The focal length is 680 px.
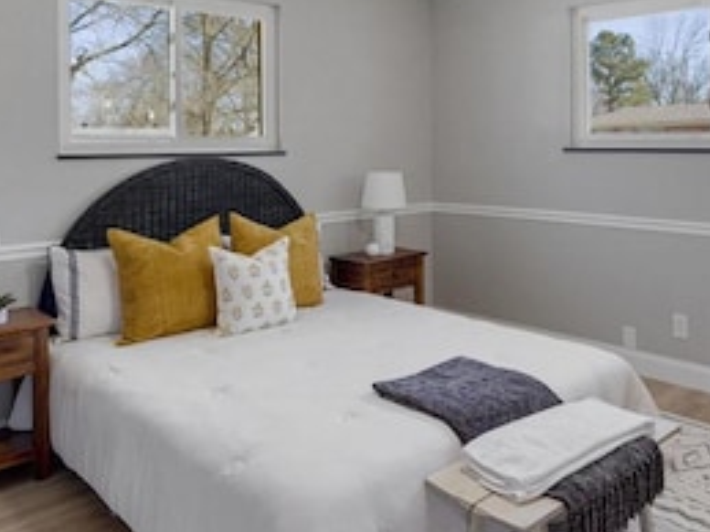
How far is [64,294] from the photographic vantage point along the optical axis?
11.0ft

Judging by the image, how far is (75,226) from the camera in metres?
3.59

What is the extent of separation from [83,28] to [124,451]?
2.14 meters

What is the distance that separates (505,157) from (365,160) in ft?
3.21

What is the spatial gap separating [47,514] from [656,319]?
311 cm

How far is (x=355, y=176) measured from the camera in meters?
4.68

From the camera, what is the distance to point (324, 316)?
11.4 feet

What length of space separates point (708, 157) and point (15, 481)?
11.9ft

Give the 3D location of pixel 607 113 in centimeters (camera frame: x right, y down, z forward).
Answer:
(161, -97, 401)

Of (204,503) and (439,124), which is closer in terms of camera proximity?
(204,503)

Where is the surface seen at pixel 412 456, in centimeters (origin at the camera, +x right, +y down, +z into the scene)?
(19, 52, 204)

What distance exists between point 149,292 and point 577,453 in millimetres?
2035

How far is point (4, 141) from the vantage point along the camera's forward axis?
3336 millimetres

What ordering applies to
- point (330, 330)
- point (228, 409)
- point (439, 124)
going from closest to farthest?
point (228, 409) → point (330, 330) → point (439, 124)

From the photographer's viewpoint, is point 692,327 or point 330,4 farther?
point 330,4

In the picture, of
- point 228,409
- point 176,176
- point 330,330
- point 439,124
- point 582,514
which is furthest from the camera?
point 439,124

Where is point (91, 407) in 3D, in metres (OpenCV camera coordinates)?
(-0.94, 0.49, 2.83)

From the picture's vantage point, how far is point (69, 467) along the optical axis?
314 centimetres

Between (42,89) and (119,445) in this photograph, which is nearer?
(119,445)

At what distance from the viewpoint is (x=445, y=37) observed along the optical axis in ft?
16.0

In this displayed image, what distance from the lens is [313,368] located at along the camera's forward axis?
9.00 ft

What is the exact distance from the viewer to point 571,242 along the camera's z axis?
426cm

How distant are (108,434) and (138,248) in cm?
91
